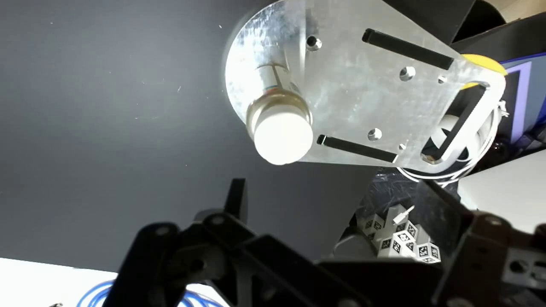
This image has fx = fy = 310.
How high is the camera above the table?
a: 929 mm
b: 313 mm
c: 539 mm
b
